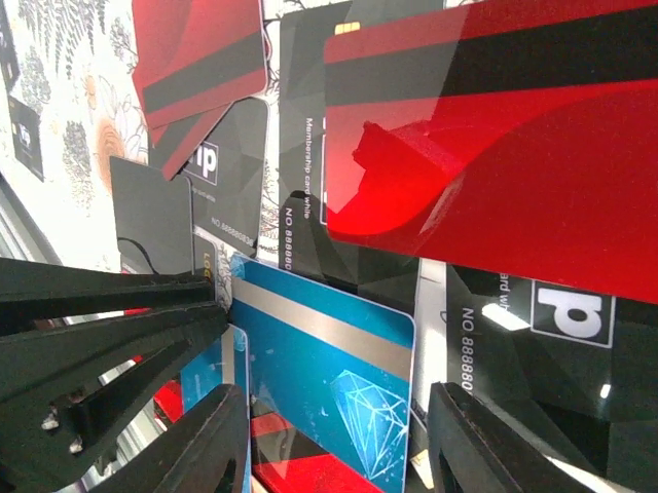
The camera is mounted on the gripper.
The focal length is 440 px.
Prompt: Seen from the camera, which direction should I sweep my arm to get from the red card located at x=536, y=118 over to the plain black card located at x=221, y=169: left or right?
Response: Left.

Prompt: To help a person at the camera spot the thin card located at x=308, y=324, should I tell them it's left or right of the red card located at x=536, y=118?
Response: Left.

